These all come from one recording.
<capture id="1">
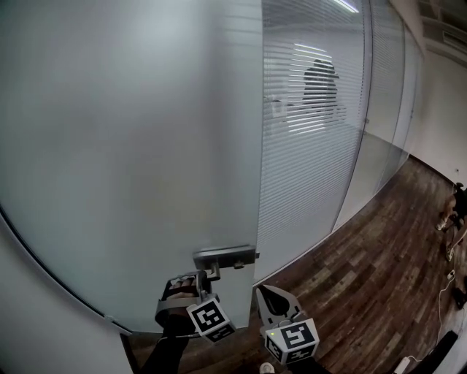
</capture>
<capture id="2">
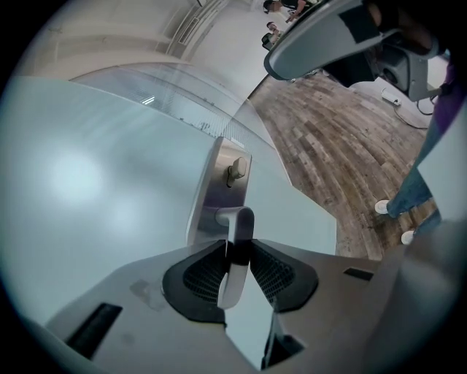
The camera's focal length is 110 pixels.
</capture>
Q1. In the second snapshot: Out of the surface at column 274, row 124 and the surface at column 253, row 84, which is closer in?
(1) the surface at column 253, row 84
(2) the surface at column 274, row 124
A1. (2) the surface at column 274, row 124

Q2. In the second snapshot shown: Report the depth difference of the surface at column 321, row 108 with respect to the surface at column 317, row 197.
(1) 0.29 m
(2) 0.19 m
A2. (2) 0.19 m

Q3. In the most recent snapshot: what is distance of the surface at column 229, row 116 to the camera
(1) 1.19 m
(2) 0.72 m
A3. (1) 1.19 m

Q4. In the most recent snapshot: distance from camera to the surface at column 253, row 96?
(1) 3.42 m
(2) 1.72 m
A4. (1) 3.42 m

